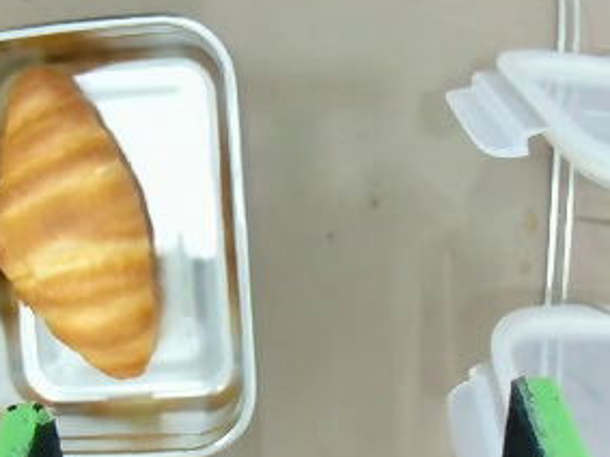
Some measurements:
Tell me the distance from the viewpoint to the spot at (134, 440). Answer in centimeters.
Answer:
36.1 cm
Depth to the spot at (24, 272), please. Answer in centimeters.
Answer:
32.2 cm
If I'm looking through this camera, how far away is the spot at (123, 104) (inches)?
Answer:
14.2 in
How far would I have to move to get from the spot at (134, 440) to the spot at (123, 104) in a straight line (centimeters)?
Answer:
16.1 cm
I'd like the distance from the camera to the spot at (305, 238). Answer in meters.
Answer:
0.372 m
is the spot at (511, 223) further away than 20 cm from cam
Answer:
Yes
